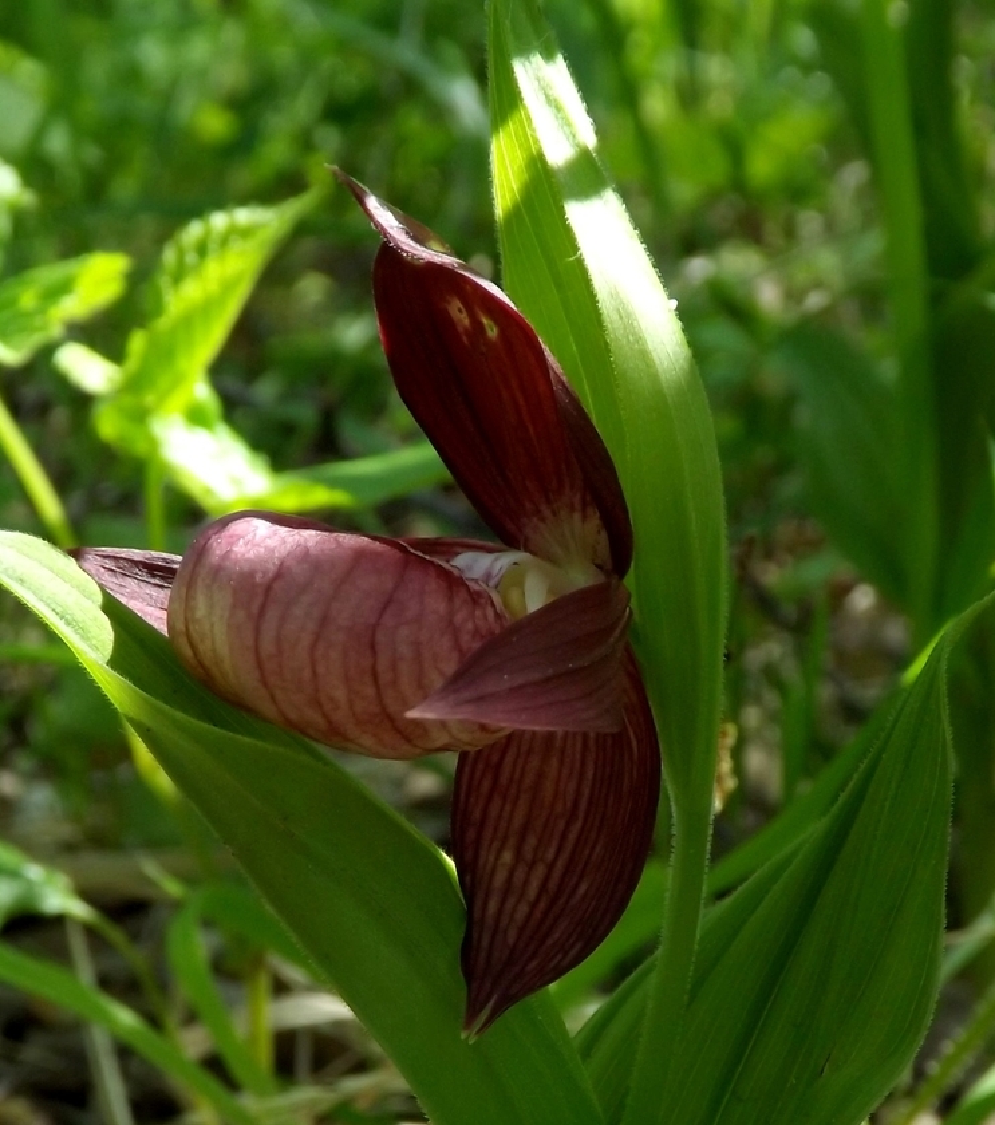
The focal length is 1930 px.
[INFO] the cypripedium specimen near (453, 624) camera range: 19.6 centimeters
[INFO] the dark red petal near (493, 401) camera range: 20.5 centimeters
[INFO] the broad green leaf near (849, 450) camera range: 38.4 centimeters
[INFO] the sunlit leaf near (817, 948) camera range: 21.6 centimeters
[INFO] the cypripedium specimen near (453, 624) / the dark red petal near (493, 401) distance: 2.5 centimeters
